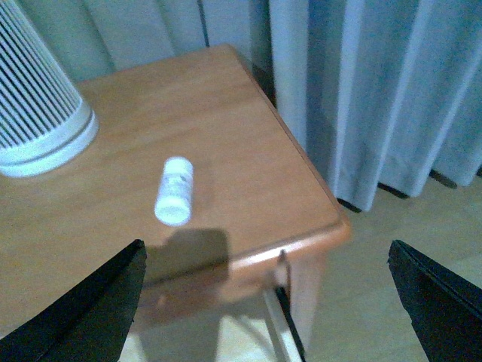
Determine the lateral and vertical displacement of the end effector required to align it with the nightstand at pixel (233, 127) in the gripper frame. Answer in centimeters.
left 1.9 cm / down 5.1 cm
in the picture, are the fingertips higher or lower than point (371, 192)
lower
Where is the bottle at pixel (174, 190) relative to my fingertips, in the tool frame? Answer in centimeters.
left 6.6 cm / down 6.3 cm / forward 14.4 cm
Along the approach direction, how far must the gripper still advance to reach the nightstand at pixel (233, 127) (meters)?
approximately 0.269 m
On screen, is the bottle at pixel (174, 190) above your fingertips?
yep
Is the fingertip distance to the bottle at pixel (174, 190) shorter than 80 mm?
nope
